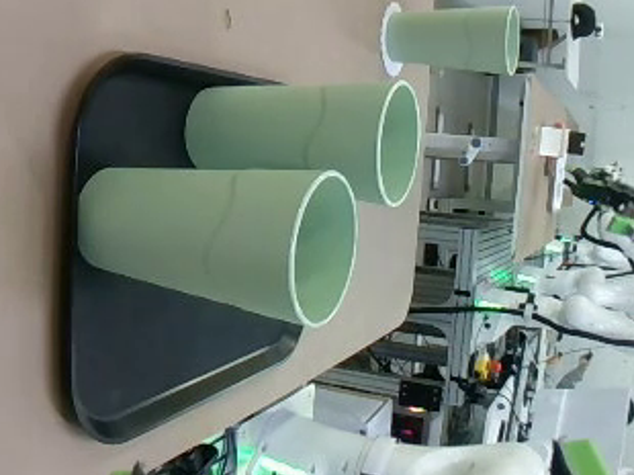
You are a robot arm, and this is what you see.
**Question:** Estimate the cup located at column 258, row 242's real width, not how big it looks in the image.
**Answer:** 7.1 centimeters

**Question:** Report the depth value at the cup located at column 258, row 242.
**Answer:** 37.3 centimeters

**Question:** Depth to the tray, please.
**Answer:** 52.3 centimeters

